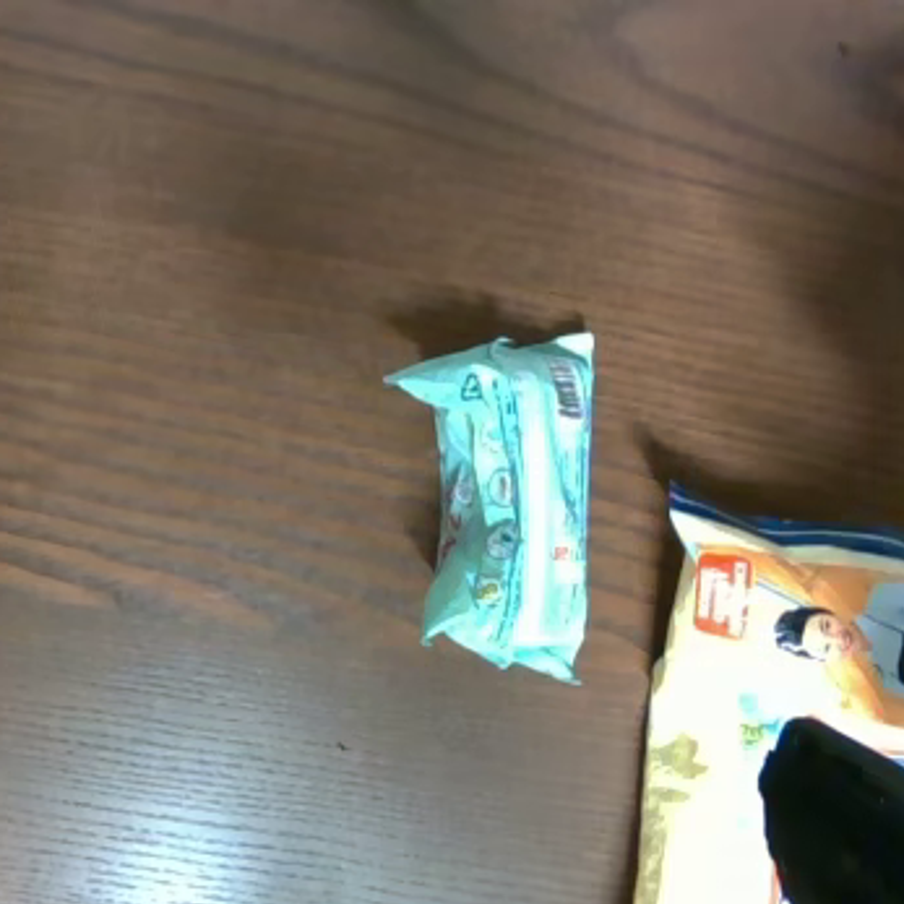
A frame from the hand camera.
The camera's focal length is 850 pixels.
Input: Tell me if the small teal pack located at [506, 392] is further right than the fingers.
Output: Yes
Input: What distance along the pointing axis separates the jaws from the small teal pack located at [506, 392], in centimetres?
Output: It's 19.3 cm.
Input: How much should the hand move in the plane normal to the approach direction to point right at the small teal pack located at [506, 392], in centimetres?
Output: Go 5.3 cm right and 2.8 cm down.
